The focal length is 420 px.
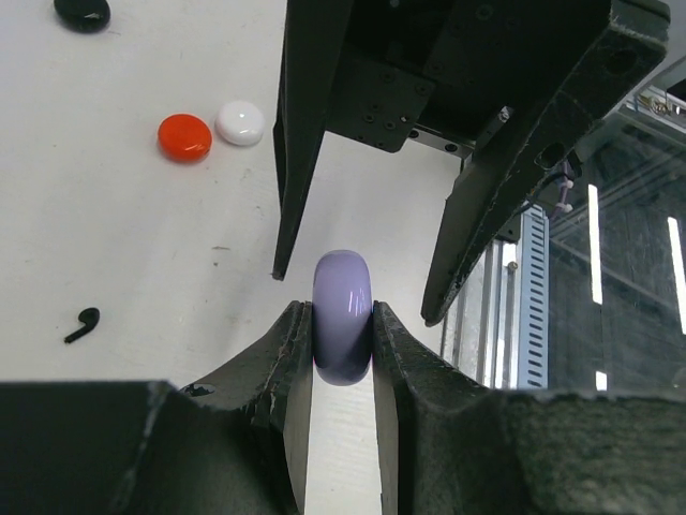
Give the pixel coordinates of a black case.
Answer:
(83, 11)

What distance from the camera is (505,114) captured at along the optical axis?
17.0cm

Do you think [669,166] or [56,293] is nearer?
[56,293]

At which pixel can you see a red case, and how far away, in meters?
[184,136], 0.398 meters

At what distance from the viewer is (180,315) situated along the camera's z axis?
356 millimetres

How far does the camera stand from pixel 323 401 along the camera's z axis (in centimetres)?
36.7

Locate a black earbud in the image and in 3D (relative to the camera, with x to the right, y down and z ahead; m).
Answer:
(89, 318), at (-0.200, 0.044, 0.328)

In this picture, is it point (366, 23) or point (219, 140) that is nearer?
point (366, 23)

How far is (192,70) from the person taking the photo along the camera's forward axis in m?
0.449

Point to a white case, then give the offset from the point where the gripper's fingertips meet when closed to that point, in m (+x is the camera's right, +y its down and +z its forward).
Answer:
(239,122), offset (-0.105, -0.158, 0.273)

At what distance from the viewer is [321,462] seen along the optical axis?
349 mm

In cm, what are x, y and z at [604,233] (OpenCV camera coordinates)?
(35.4, -3.9, 56.6)

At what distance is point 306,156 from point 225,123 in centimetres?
30.6

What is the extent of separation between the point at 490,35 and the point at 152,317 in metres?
0.319

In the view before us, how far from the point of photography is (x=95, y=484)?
30 mm

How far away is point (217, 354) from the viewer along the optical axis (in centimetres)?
35.4

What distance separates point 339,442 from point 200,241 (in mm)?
216

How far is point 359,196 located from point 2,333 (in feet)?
1.094

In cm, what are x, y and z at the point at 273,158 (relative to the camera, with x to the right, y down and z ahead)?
(-7.3, -10.8, 44.0)

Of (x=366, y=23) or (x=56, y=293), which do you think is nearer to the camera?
(x=366, y=23)

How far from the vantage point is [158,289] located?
0.358m
